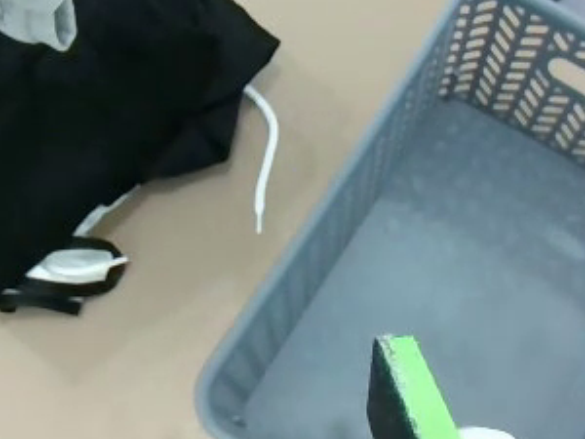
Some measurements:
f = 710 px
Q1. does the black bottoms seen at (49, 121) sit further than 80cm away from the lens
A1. No

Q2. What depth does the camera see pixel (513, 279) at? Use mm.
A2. Close to 458mm.

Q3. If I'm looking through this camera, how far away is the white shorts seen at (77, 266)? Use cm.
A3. Around 42.9cm.

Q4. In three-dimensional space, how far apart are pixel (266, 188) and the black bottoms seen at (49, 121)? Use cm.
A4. Around 15.3cm, point to point.

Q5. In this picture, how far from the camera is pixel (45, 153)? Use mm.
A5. Around 408mm.

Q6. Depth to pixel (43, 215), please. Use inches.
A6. That's 15.9in.

